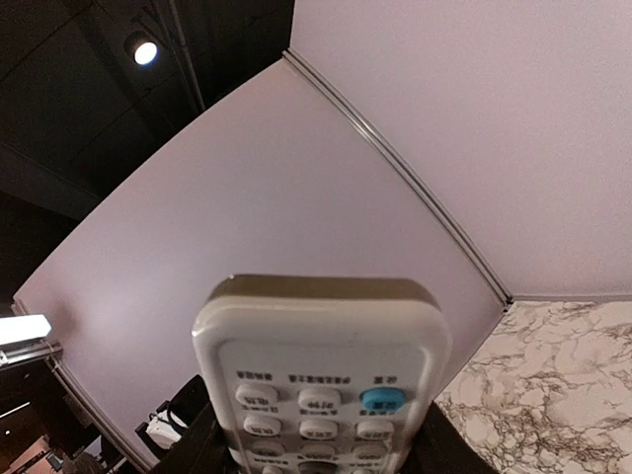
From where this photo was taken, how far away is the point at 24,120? Depth: 194.3 centimetres.
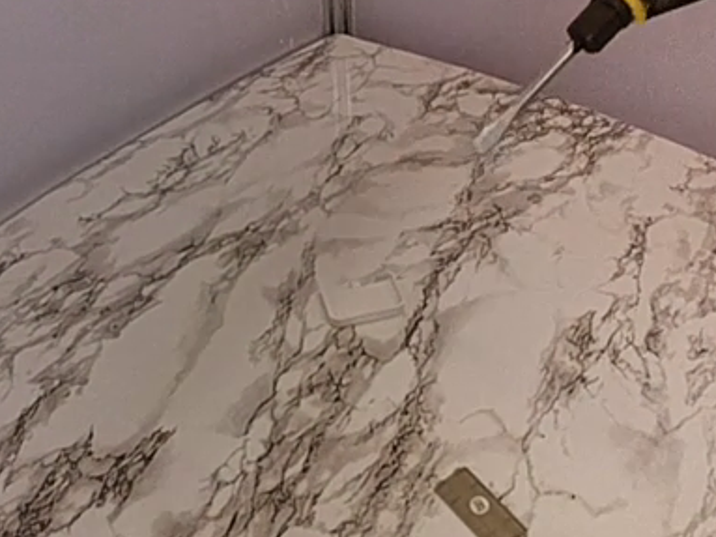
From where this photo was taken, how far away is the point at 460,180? Depth: 57.0 centimetres.
